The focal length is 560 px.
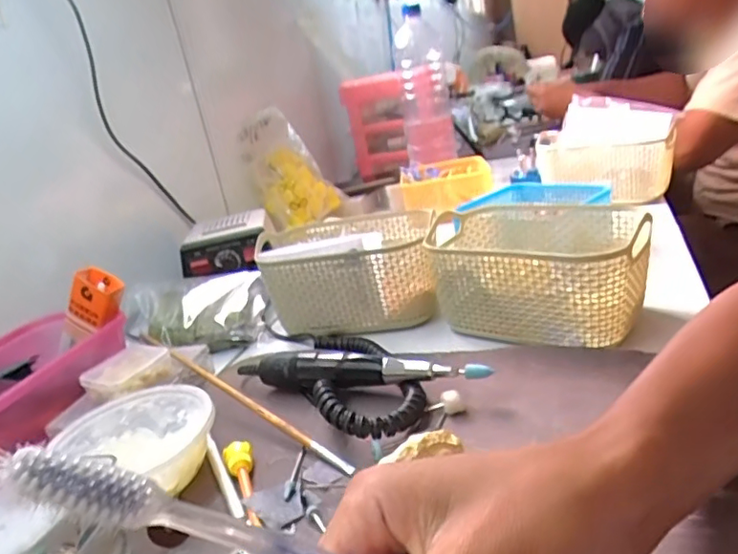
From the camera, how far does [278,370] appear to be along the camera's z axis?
432 millimetres

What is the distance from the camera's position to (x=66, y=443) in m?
0.368

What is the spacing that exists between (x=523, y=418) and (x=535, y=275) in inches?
4.11

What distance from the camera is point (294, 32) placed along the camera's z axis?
1061mm

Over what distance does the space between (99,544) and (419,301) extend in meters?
0.301

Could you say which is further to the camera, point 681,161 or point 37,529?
point 681,161

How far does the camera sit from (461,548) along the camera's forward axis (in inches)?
6.34

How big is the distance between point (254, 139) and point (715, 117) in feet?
2.513

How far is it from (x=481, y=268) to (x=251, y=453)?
21.3cm

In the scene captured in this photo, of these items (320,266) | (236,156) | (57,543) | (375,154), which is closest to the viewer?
(57,543)

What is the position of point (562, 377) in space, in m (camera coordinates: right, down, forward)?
(0.134, 0.070, 0.388)

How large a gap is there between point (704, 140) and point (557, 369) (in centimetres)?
75.2

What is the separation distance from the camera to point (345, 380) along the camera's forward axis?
40.8 centimetres

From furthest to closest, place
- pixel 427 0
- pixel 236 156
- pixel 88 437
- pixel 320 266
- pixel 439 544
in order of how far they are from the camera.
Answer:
pixel 427 0 > pixel 236 156 > pixel 320 266 > pixel 88 437 > pixel 439 544

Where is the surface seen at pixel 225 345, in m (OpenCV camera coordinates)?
(-0.139, 0.066, 0.541)

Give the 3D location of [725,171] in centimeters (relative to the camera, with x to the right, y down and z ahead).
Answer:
(69.2, -20.5, 109.1)

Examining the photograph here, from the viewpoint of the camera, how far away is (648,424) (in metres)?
0.211

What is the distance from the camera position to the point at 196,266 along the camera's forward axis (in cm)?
62.6

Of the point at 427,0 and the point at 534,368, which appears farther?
the point at 427,0

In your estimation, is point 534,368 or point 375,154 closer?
point 534,368

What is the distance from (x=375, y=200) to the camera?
1.045 m

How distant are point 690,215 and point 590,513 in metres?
1.275

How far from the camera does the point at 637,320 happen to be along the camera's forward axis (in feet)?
1.396
